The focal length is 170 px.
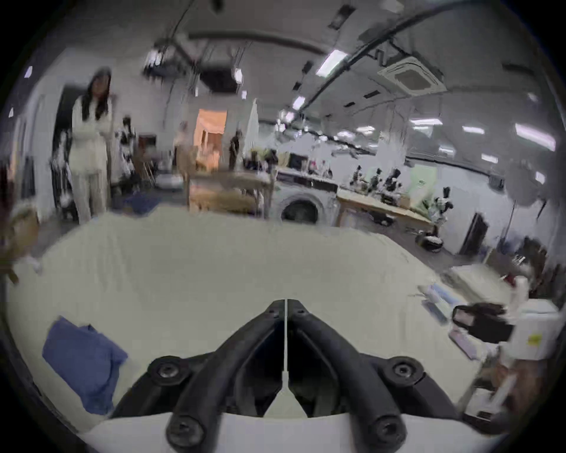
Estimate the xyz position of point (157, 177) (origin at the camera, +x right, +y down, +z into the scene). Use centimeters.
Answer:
(-279.1, -109.8, 294.5)

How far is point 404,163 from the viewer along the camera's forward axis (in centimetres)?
563.6

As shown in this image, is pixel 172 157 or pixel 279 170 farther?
pixel 172 157

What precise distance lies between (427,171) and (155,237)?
19.576ft

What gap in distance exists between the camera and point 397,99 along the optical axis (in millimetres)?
3753

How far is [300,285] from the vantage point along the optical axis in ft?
1.676

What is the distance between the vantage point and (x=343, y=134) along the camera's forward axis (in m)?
7.473

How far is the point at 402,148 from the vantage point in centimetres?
524.6

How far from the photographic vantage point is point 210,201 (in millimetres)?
1567

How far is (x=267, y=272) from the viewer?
1.787 ft

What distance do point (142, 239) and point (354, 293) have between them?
0.826 m

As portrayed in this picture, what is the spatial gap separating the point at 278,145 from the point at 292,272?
7914 mm

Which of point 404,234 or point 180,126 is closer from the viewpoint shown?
point 404,234

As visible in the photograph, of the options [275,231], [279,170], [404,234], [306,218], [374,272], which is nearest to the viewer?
[374,272]

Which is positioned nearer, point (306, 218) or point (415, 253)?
point (306, 218)

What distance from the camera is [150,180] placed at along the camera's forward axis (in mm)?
3174

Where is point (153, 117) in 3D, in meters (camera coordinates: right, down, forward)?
(-4.111, -3.458, 3.489)

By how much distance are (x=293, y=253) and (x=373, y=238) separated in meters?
0.683

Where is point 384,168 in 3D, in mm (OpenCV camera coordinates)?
(3950, -2268, 5553)

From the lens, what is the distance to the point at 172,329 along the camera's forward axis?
10.57 inches

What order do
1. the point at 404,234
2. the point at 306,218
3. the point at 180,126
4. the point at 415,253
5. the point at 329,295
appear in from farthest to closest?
the point at 180,126
the point at 404,234
the point at 415,253
the point at 306,218
the point at 329,295

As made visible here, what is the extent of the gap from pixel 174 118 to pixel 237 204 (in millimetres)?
5154

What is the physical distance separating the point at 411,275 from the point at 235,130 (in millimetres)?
6334
